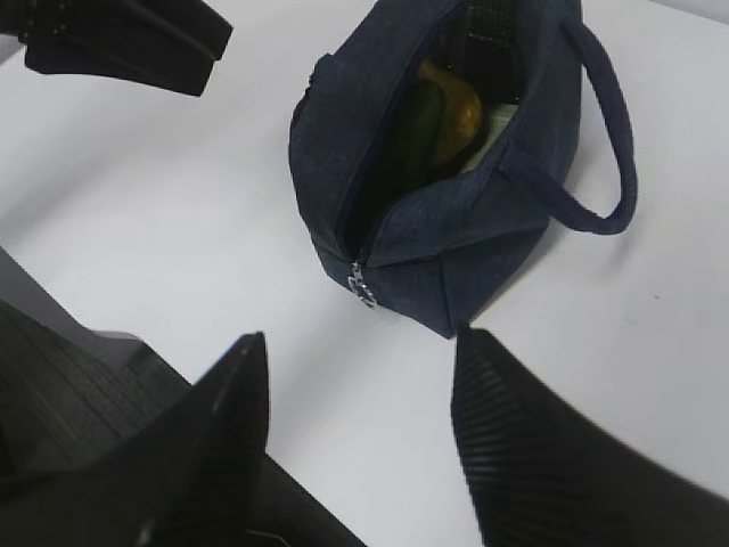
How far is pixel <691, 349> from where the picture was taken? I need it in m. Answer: Roughly 0.410 m
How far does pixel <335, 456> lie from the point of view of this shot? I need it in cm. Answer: Roughly 41.4 cm
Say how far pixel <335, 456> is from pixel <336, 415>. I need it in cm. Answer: Roughly 3.0 cm
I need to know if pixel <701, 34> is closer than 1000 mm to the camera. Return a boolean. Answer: True
